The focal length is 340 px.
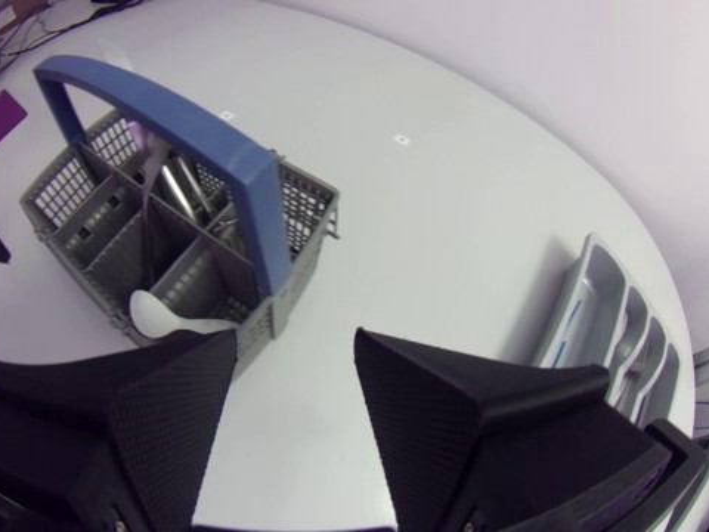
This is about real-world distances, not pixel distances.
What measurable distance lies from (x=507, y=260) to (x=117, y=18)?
98.6cm

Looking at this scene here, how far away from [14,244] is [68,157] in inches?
7.72

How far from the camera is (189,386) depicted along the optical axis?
0.077 metres

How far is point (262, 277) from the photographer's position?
15.5 cm

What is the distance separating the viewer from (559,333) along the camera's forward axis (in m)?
0.281

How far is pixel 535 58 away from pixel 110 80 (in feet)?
2.041

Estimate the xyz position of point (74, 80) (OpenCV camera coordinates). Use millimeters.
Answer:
(-131, -90, 100)

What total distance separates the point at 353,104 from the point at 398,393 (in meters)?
0.438

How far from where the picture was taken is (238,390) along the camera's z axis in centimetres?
25.7

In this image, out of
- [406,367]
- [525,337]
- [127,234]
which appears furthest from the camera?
[525,337]

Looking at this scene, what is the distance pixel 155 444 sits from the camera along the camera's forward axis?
5.7 centimetres

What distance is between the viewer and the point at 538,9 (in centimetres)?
36.9

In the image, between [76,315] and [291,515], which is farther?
[76,315]

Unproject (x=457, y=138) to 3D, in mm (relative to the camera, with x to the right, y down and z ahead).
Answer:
(154, -180, 446)

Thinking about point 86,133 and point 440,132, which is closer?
point 86,133

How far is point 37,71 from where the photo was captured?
0.115m

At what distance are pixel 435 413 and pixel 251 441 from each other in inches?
9.01

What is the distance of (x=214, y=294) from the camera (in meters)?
0.242

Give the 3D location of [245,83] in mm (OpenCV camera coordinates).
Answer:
(-152, -271, 424)

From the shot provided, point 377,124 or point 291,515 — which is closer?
point 291,515

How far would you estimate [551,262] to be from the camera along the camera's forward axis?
38.4 centimetres

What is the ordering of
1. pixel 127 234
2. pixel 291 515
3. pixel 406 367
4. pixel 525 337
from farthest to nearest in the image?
pixel 525 337 → pixel 291 515 → pixel 127 234 → pixel 406 367

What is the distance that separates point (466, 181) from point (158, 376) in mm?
418
